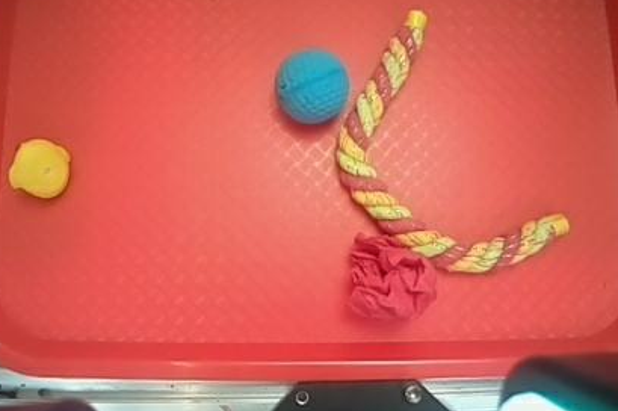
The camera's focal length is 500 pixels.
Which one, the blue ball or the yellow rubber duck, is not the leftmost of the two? The blue ball.
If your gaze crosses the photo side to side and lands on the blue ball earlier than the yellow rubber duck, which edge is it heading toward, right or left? Left.
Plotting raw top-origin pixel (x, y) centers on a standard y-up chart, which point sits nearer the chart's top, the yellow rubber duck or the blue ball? The yellow rubber duck.
